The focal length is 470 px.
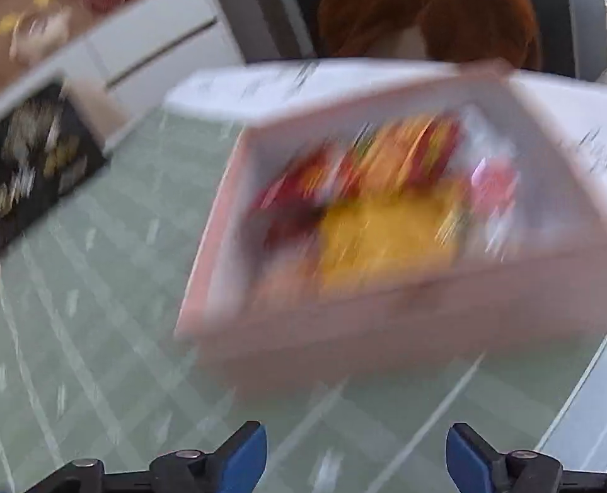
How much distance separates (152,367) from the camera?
0.933 feet

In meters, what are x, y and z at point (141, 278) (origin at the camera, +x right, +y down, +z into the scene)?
(-0.132, 0.022, 0.366)

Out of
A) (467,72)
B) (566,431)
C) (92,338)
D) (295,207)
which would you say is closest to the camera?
(566,431)

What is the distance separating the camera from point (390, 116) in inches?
12.75

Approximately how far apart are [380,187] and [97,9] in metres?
1.583

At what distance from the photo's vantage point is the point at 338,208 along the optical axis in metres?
0.250

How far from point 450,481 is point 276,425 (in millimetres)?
90

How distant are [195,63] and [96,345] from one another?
4.246ft

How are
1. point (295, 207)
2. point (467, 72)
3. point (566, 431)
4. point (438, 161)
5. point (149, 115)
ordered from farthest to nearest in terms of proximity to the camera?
point (149, 115), point (467, 72), point (295, 207), point (438, 161), point (566, 431)

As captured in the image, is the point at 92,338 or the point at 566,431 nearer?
the point at 566,431

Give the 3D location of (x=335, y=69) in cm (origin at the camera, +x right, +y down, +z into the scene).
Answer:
(3.3, -21.5, 54.2)

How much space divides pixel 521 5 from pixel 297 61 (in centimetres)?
256.2

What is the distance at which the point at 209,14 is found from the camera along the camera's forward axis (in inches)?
54.59

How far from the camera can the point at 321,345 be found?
7.61 inches

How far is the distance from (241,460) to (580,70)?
213.7 centimetres

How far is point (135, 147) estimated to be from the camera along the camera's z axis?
61.9cm

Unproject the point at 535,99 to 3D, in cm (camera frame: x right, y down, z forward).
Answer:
(18.6, -12.8, 34.4)

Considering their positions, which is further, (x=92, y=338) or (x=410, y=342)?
(x=92, y=338)

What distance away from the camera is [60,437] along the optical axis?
0.270 meters

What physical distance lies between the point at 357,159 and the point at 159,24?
131.6 centimetres

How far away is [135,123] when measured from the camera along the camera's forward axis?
71.1cm

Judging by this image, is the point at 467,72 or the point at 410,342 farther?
the point at 467,72

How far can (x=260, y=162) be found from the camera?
13.82 inches
